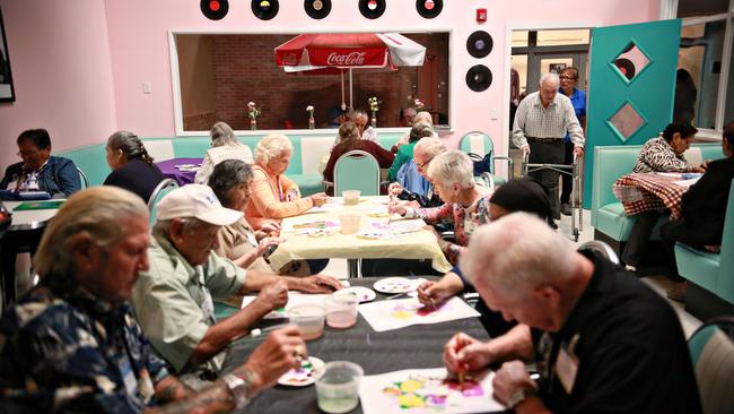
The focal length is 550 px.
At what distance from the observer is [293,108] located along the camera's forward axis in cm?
1168

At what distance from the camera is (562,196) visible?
22.4 ft

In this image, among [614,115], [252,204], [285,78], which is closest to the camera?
[252,204]

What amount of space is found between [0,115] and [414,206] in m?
3.56

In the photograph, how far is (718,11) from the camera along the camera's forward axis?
21.0 ft

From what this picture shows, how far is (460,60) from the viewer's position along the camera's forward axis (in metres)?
7.29

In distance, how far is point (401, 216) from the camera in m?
3.38

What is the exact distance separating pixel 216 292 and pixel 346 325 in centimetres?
65

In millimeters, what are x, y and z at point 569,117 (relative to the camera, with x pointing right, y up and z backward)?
(2307, 1022, -6211)

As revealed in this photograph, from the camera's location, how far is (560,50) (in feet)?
31.7

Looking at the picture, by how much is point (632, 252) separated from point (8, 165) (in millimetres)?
5207

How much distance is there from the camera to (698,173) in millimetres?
4621

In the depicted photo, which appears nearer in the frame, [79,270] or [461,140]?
[79,270]

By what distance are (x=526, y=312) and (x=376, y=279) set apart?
1047 mm

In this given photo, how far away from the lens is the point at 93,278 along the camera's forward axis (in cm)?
110

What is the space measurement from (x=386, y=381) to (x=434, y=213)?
6.66 ft

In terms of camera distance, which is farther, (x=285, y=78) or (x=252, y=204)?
(x=285, y=78)

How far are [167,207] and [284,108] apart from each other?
400 inches

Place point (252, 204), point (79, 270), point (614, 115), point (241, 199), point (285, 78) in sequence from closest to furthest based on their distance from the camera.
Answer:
point (79, 270), point (241, 199), point (252, 204), point (614, 115), point (285, 78)

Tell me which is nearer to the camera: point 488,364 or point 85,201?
point 85,201

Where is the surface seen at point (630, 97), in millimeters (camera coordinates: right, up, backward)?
(3152, 1303, -6523)

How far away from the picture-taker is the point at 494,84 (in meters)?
7.36

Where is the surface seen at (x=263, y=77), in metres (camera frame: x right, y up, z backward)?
(-2.14, 2.68, -11.30)
